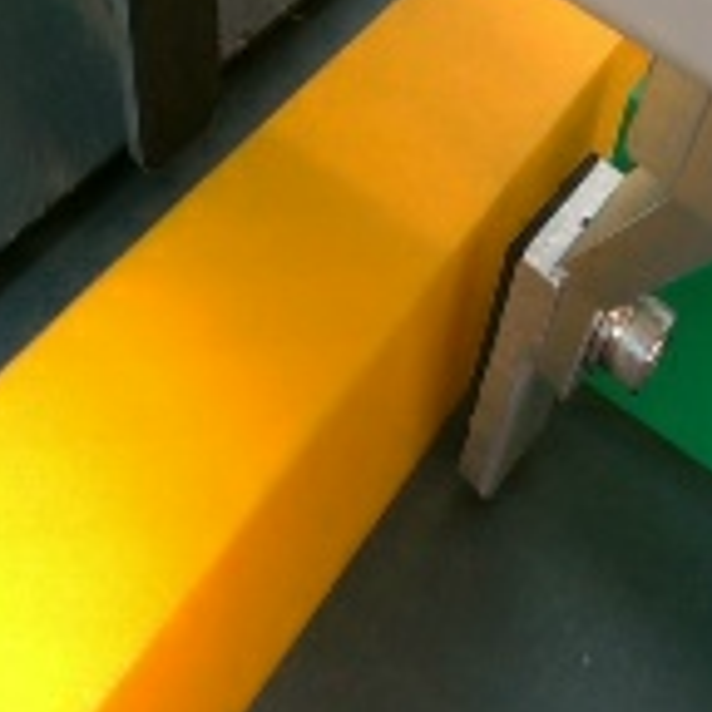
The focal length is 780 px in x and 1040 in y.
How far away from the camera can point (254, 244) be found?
11.4cm

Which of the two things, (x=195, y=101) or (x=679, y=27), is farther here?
(x=195, y=101)

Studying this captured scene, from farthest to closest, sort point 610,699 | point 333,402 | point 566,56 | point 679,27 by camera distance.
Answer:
point 566,56, point 610,699, point 333,402, point 679,27

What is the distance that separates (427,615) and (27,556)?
6.6 centimetres

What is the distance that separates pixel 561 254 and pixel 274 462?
0.04 meters

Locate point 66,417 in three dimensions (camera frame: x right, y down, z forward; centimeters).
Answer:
(-3.7, 0.6, 9.6)

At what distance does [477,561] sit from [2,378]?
79 mm

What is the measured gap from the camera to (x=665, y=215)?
9.6 cm

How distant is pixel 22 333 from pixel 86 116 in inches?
1.54

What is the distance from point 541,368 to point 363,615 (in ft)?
0.13

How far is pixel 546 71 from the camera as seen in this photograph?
0.14 m

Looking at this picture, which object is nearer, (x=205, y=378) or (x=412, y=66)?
(x=205, y=378)

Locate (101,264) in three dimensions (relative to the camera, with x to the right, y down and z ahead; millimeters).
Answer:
(-55, -15, 164)

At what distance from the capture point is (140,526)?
0.09m

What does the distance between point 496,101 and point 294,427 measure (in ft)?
0.20

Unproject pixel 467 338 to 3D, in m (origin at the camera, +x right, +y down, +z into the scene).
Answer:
(0.019, -0.002, 0.138)

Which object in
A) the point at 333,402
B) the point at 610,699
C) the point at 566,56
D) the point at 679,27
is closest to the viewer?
the point at 679,27

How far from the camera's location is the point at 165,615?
0.272 ft

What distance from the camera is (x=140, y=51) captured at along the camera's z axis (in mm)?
139

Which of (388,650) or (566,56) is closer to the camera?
(388,650)

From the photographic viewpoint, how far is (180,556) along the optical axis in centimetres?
8.7

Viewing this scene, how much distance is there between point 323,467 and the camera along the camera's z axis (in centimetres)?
10.4

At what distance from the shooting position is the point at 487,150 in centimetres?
12.8
